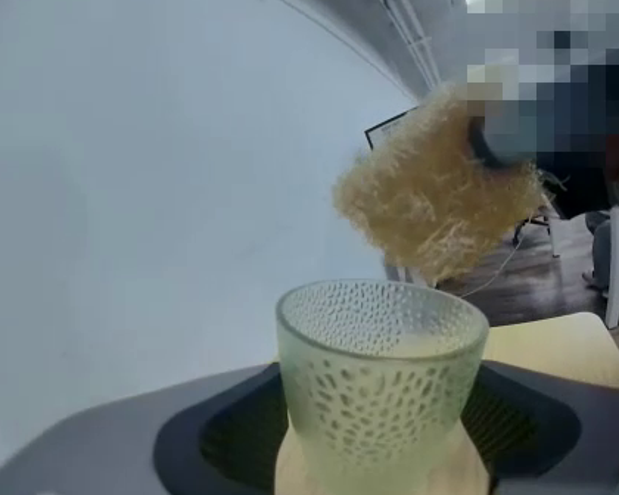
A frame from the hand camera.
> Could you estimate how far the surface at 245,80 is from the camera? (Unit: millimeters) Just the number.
615
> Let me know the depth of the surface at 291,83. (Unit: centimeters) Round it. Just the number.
77
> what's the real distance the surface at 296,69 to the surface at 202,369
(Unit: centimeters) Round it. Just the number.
107
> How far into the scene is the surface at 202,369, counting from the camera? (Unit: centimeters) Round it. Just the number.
39
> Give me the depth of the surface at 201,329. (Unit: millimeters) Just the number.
412
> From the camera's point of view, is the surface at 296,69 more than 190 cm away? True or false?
False
